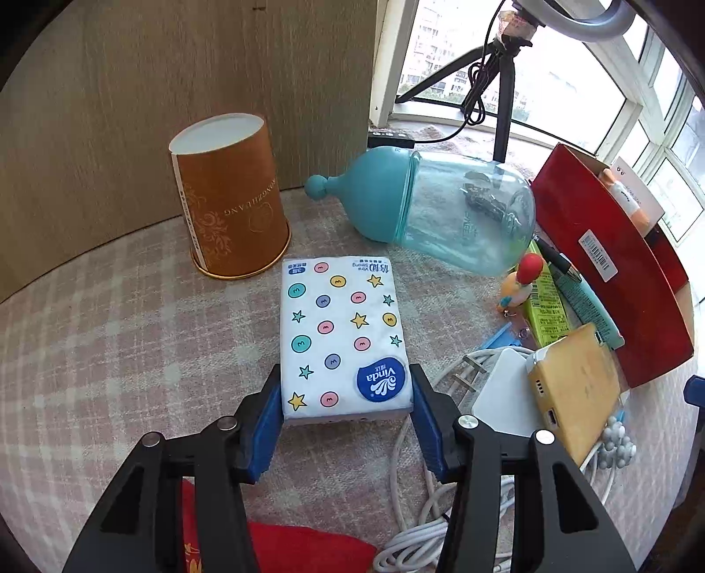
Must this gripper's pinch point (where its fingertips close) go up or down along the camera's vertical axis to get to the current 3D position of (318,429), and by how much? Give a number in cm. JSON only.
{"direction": "down", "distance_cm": 3.0}

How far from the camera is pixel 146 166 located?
13.6 centimetres

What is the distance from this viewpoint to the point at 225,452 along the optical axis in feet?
0.209

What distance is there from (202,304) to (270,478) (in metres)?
0.106

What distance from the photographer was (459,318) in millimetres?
165

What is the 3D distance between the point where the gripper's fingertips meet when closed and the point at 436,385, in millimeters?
52

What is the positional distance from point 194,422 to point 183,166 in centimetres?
12.5

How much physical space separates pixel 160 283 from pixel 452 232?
18.7 cm

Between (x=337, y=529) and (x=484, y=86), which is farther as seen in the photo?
(x=484, y=86)

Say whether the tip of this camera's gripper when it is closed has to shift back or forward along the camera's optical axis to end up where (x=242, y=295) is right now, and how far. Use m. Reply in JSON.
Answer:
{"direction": "forward", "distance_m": 0.023}

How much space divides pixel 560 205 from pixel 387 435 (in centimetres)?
26.9

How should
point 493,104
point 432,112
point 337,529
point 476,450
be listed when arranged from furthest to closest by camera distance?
point 493,104, point 432,112, point 337,529, point 476,450

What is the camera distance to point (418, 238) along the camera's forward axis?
0.154 metres

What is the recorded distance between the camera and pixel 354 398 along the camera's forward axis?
0.097 metres

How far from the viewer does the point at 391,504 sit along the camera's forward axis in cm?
10.6

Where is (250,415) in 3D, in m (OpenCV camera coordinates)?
(-0.033, 0.040, 0.082)

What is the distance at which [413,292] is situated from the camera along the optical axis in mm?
170

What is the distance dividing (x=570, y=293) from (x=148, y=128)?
1.130ft

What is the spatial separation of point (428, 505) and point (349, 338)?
9.9cm

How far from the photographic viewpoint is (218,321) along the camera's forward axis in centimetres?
14.3

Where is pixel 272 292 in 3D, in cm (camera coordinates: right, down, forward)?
(-4.6, -0.4, 15.7)

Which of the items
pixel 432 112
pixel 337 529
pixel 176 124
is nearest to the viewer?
pixel 337 529

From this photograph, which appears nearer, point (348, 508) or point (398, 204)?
point (348, 508)

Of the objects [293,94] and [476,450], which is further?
[293,94]

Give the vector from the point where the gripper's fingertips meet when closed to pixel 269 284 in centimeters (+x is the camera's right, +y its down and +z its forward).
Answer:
(-4.8, -4.4, 3.0)

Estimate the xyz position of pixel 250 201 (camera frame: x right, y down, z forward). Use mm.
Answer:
(-50, -49, 124)

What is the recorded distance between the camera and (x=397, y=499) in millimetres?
107
